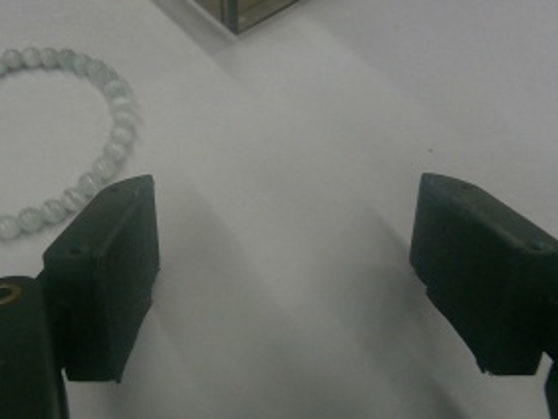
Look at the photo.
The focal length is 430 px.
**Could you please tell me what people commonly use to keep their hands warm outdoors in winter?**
Gloves or mittens

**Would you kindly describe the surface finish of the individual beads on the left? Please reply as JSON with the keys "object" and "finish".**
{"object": "beads", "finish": "smooth and shiny"}

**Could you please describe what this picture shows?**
Two dark gripper fingers are held open over a white surface, with a pale beaded loop on the left and the corner of a clear-sided object at the top.

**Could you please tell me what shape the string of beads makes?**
A round loop

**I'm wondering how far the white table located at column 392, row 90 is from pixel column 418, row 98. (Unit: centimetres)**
0.8

